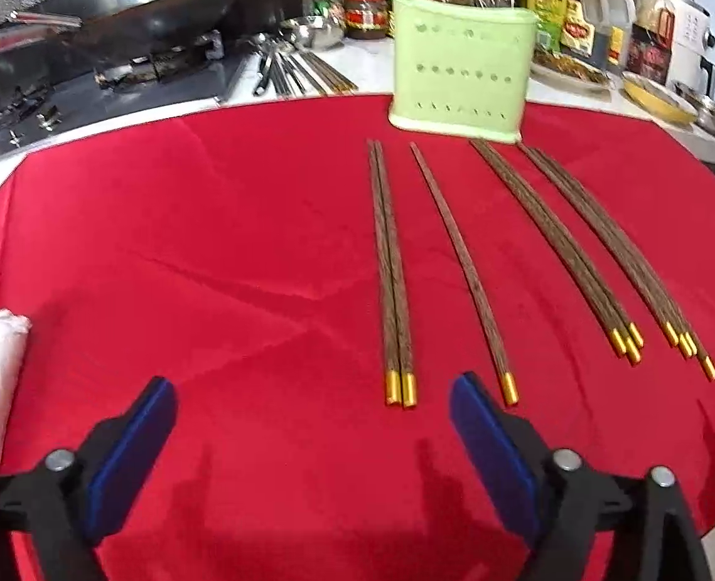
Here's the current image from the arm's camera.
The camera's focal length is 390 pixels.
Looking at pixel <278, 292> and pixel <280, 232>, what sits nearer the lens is pixel <278, 292>.
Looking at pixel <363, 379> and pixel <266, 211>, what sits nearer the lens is pixel <363, 379>.
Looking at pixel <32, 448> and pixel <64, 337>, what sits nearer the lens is pixel <32, 448>.
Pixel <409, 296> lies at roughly 22.0 cm from the camera.
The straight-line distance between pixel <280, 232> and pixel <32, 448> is 21.0 cm.
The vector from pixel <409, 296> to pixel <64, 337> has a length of 21.5 cm.
